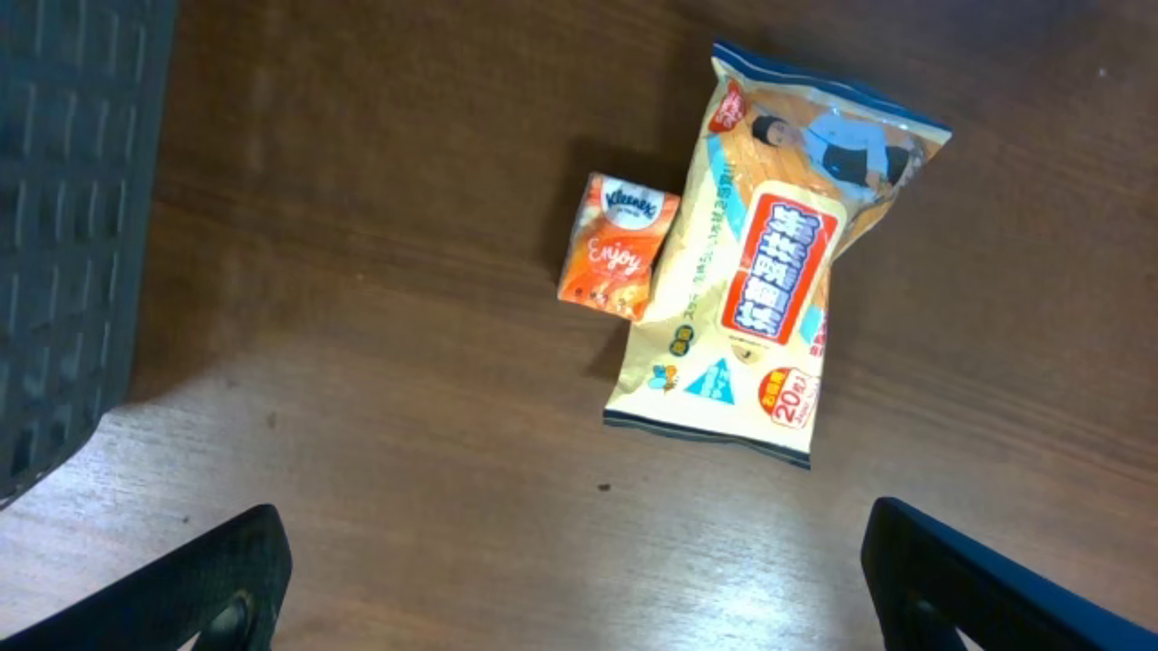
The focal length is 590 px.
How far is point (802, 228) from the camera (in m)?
0.32
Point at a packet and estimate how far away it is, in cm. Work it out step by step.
Pixel: (815, 150)
Edge pixels: (726, 440), (834, 81)
Size in pixels = √((834 − 726)² + (440 − 81)²) = 375 px
True size ≈ 20.9 cm
Distance = focal length × true size ÷ size in pixels = 590 × 20.9 ÷ 375 = 32.9 cm
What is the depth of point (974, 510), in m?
0.42
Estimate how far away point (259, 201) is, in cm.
33.7
